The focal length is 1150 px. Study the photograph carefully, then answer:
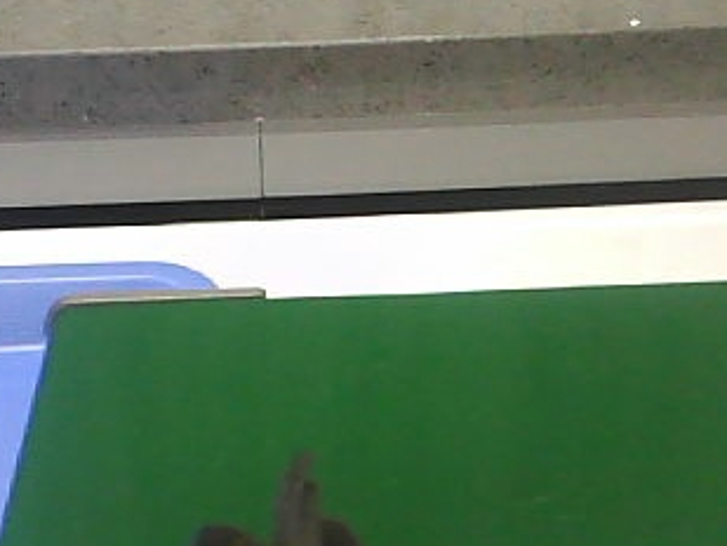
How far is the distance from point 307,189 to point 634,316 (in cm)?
23.1

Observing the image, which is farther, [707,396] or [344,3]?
[344,3]

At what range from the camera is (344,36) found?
1.821 feet

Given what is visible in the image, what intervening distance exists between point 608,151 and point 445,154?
0.080m

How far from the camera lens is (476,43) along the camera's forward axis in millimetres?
554

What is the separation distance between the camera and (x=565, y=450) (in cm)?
35.3

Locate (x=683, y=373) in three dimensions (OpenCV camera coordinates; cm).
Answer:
(10.3, 3.3, 38.4)

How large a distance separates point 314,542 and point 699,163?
0.526 m

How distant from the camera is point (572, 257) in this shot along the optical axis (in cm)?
56.9

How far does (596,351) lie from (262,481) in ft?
0.411

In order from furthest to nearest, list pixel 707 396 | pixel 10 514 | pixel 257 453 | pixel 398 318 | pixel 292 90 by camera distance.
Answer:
pixel 292 90 > pixel 398 318 > pixel 707 396 > pixel 257 453 > pixel 10 514

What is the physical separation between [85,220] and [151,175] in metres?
0.045

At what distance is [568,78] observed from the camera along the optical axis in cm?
56.8

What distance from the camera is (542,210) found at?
1.995 feet

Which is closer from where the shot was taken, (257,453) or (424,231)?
(257,453)

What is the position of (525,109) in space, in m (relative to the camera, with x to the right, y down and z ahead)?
(0.079, -0.079, 0.577)

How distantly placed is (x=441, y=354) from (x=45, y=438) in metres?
0.134

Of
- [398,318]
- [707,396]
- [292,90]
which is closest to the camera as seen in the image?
[707,396]

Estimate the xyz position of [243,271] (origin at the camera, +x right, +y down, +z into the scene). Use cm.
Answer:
(-5.8, -0.1, 55.9)

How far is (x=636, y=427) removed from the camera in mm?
362

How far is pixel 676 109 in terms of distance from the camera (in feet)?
1.901

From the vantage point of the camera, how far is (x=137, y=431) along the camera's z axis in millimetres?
359

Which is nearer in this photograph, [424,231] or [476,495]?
[476,495]
